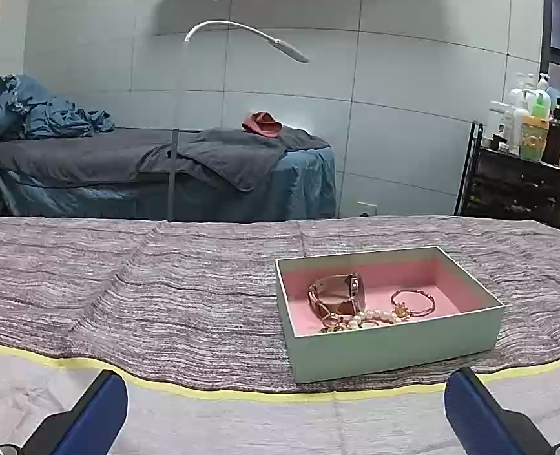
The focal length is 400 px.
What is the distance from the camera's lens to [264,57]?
1.633 m

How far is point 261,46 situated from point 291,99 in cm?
28.1

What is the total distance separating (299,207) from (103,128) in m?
1.201

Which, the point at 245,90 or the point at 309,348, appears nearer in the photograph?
the point at 309,348

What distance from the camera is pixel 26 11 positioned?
213.0cm

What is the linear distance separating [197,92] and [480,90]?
4.118 ft

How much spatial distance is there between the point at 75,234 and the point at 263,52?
133.4 cm

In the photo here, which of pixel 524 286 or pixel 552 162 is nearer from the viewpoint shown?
pixel 524 286

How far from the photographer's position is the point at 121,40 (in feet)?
6.221

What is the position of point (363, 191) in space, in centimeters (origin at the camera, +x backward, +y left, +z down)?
(-163.3, -34.7, -15.2)

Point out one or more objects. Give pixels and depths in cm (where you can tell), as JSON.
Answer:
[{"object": "thin bangle", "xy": [414, 302]}, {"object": "pearl bracelet", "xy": [372, 318]}, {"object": "pale green box", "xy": [398, 348], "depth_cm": 31.3}, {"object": "rose-gold watch", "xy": [336, 291]}]

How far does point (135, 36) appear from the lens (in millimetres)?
1854

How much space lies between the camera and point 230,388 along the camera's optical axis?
30.4cm

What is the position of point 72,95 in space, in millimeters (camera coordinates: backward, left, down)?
(-2138, 1286, -838)

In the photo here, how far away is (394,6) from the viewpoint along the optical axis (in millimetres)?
1355

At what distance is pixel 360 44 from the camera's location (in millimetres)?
1461

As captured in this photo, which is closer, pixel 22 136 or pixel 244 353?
pixel 244 353

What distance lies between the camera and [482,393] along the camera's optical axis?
0.087 m
